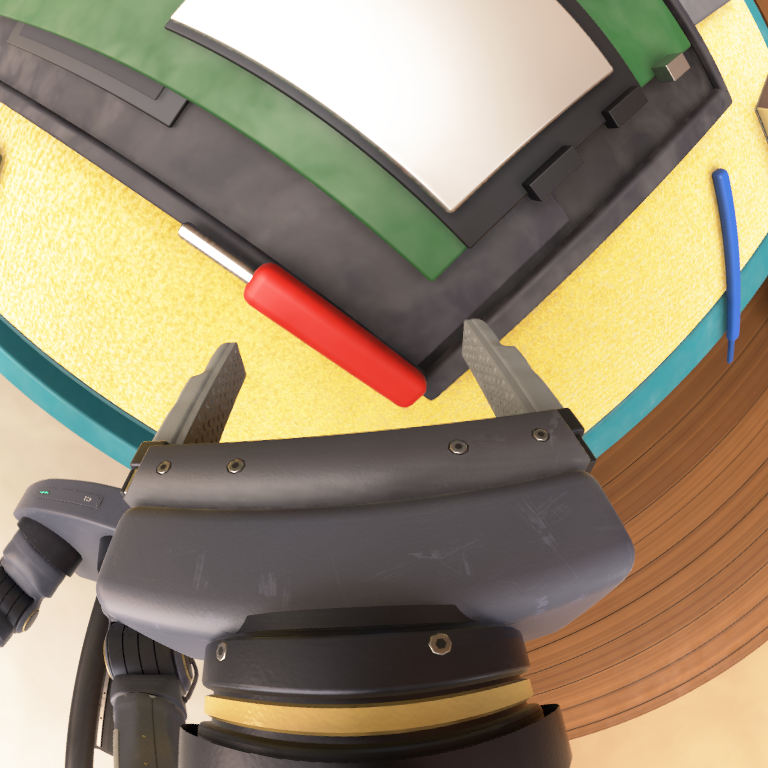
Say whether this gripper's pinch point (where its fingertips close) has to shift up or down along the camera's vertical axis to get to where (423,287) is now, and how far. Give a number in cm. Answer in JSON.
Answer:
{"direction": "up", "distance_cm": 4.2}

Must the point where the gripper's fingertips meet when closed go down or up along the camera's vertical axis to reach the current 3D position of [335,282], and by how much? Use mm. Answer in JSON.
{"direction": "up", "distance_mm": 43}

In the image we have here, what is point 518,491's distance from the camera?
0.198ft

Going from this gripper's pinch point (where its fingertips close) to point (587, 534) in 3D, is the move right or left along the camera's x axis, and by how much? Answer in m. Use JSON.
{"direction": "right", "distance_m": 0.053}

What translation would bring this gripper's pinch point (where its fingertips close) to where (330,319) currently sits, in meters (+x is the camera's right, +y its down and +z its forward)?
(-0.013, -0.017, 0.020)

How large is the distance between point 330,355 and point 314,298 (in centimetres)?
3.5

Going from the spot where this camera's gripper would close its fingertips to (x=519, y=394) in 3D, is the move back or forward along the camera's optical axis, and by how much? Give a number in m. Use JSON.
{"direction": "back", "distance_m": 0.054}

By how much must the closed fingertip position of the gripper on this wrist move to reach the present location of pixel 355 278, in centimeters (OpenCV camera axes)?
(-0.1, -4.6, 3.5)

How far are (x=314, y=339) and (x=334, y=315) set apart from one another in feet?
0.058

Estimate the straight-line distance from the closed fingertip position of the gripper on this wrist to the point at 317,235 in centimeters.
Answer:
7.3

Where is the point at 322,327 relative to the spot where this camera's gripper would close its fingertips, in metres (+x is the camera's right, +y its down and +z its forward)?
(-0.018, -0.013, 0.020)

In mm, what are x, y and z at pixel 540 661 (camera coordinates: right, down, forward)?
(555, 985, 819)

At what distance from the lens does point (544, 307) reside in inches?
9.99

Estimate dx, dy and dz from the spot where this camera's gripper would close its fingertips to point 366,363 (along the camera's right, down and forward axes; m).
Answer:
(0.006, 0.006, 0.036)

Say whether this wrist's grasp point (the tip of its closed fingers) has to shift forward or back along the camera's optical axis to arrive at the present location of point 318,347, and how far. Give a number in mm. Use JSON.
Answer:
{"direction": "forward", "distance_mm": 28}

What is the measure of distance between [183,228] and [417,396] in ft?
0.568

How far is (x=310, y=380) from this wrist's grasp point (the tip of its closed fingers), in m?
0.122

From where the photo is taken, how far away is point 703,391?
2.828 feet

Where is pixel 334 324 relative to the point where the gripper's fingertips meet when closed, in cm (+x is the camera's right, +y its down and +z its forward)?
(-1.1, -1.5, 2.1)

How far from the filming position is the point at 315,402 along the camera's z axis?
288mm
